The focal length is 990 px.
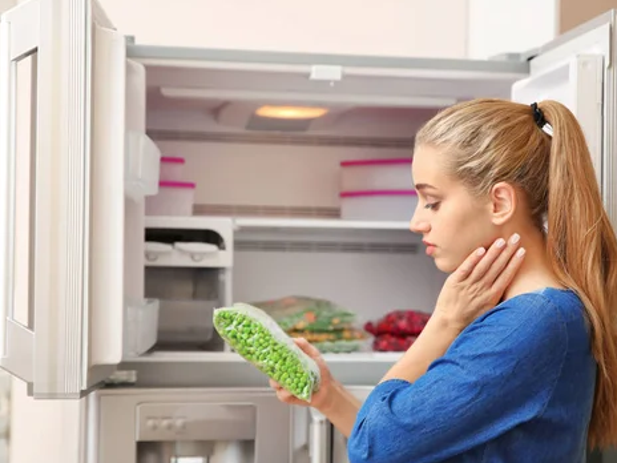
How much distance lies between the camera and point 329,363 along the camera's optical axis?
5.88 feet

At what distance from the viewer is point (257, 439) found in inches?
68.0

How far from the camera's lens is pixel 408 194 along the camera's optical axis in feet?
6.77

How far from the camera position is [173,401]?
1704 mm

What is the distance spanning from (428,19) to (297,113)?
15.2 inches

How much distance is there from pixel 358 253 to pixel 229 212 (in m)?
0.31

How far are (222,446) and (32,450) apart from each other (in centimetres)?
48

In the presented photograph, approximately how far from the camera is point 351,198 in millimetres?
2129

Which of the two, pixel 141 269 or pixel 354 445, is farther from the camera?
pixel 141 269

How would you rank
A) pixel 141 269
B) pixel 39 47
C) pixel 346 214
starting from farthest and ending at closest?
pixel 346 214
pixel 141 269
pixel 39 47

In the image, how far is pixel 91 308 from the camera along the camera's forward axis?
4.83 ft

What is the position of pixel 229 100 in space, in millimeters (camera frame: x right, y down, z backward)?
(-157, -260, -1961)

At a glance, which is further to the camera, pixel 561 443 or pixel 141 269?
pixel 141 269

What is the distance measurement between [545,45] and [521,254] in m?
0.71

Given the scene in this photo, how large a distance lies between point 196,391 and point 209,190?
650 mm

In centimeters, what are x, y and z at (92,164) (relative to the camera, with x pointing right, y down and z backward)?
(-32, -10, -147)

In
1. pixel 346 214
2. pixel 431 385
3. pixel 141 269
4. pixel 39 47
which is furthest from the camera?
pixel 346 214

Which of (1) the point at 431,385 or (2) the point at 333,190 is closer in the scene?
(1) the point at 431,385

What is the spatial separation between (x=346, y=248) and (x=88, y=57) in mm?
996

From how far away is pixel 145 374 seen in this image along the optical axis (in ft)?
5.77

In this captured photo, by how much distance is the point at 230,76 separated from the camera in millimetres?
1815

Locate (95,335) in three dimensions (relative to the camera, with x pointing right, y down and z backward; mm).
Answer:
(-318, 155, -1471)

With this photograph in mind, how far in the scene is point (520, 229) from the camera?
1105mm
